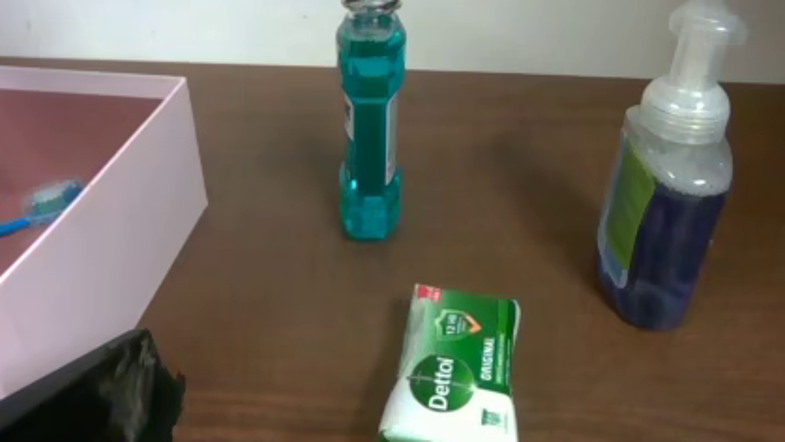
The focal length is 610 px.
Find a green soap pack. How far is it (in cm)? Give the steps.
Location: (448, 424)
Edges: (400, 373), (509, 391)
Size in the image = √((509 - 400)² + (391 - 373)²) = 110 px
True size ≈ 4.7 cm
Depth = focal length × true size / size in the image = 610 × 4.7 / 110 = 26.1 cm
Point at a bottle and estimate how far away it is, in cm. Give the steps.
Location: (673, 173)
Edges: (620, 146), (731, 173)
Size in the image = √((731 - 620)² + (173 - 146)²) = 114 px
True size ≈ 5.5 cm
Depth = focal length × true size / size in the image = 610 × 5.5 / 114 = 29.4 cm
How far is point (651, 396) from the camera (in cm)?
29.7
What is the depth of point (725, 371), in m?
0.313
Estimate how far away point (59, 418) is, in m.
0.072
